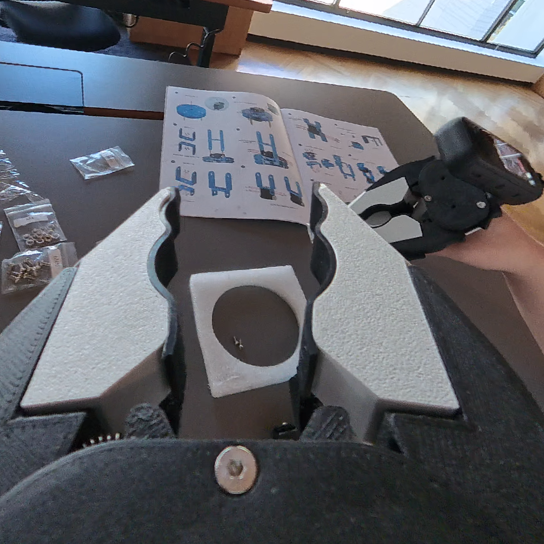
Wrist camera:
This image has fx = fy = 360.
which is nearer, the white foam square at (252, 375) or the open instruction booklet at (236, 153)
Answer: the white foam square
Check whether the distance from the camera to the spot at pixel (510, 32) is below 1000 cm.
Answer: yes
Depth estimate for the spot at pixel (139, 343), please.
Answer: ~7.4 cm
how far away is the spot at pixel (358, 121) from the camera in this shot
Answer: ~69.4 cm
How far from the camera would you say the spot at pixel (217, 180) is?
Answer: ~46.0 cm
